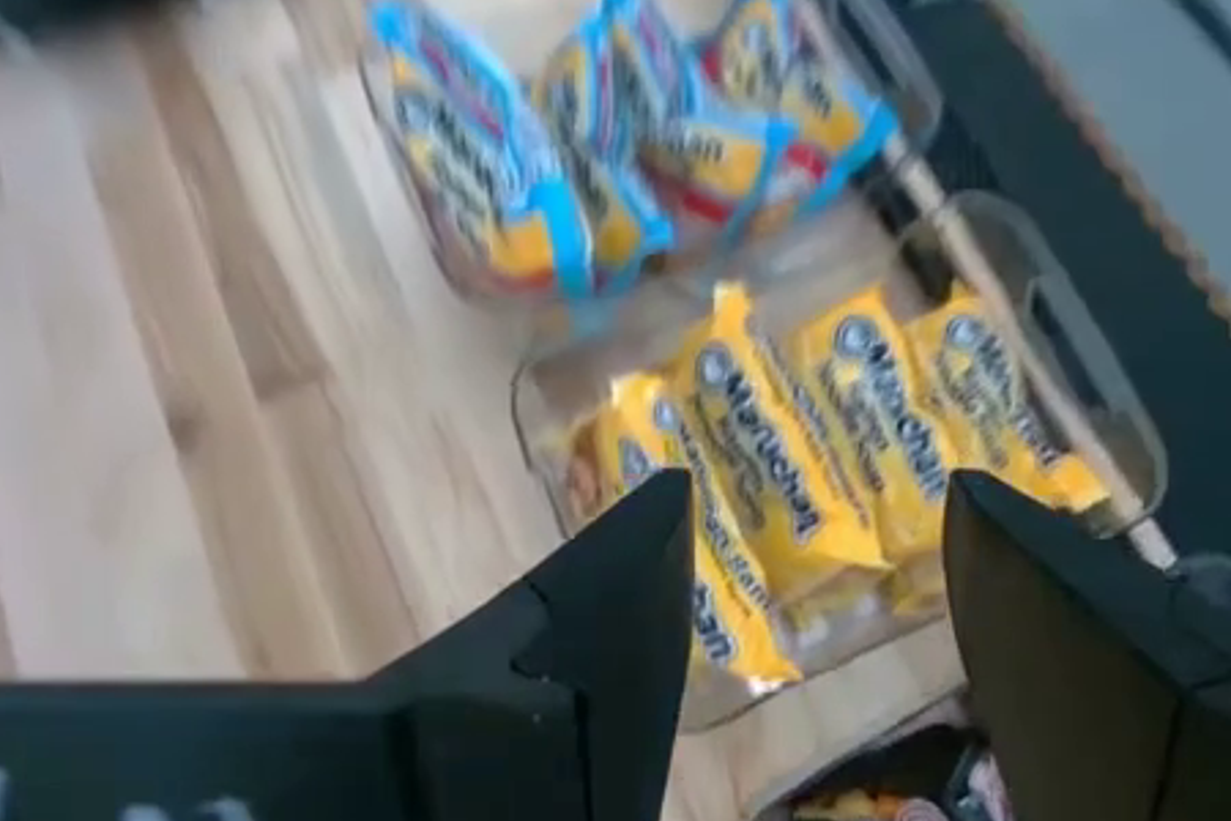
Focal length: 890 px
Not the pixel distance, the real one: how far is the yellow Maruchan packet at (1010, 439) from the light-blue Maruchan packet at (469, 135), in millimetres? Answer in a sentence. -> The actual distance between the yellow Maruchan packet at (1010, 439) and the light-blue Maruchan packet at (469, 135) is close to 287 millimetres.
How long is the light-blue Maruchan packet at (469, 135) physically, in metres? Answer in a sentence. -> The span of the light-blue Maruchan packet at (469, 135) along its longest direction is 0.149 metres.
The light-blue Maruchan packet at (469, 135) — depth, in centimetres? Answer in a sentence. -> The light-blue Maruchan packet at (469, 135) is at a depth of 39.5 centimetres.
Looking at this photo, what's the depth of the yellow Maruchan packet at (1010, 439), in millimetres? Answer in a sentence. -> Seen from the camera, the yellow Maruchan packet at (1010, 439) lies at a depth of 423 millimetres.
